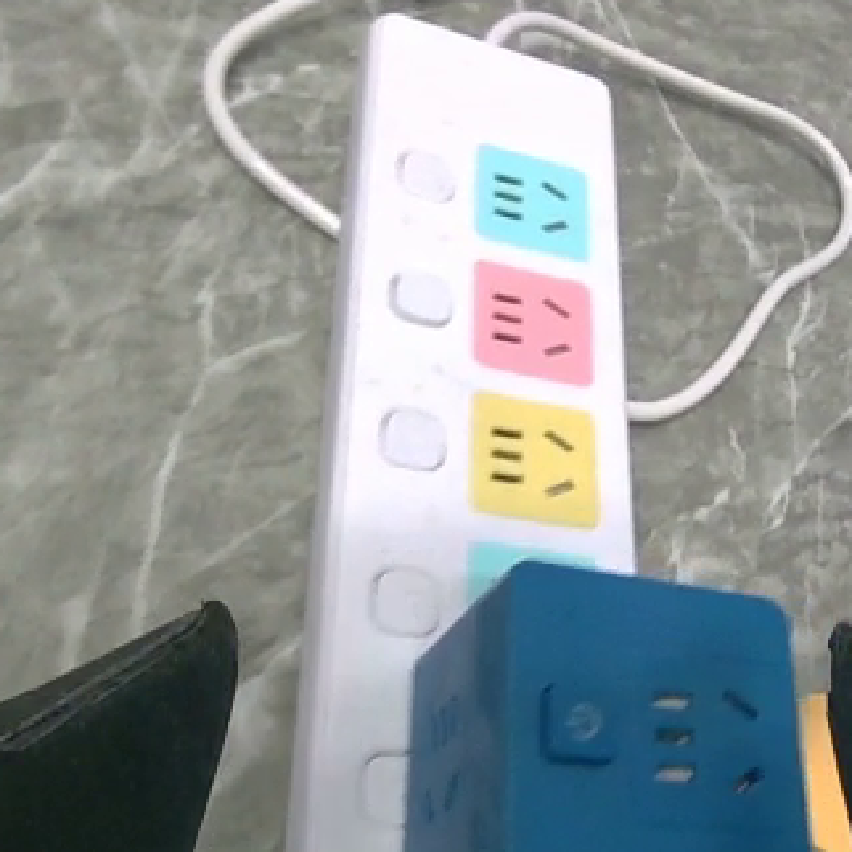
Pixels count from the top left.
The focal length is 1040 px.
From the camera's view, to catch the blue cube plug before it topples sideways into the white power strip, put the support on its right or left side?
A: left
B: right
A: left
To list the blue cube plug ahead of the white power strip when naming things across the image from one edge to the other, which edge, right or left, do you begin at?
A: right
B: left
A: right
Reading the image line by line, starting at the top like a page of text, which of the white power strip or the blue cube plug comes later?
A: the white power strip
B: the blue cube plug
B: the blue cube plug
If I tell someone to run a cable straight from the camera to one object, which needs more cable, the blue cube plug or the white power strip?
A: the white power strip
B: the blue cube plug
A: the white power strip
